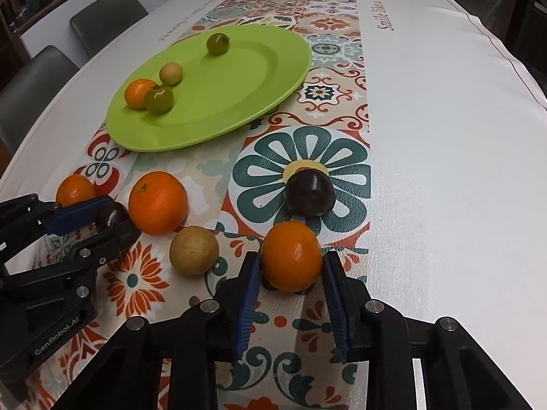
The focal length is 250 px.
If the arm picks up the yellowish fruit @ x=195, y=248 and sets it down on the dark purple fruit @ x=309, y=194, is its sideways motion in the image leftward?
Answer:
No
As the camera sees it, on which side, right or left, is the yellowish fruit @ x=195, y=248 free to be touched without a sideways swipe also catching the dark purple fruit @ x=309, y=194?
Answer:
Left
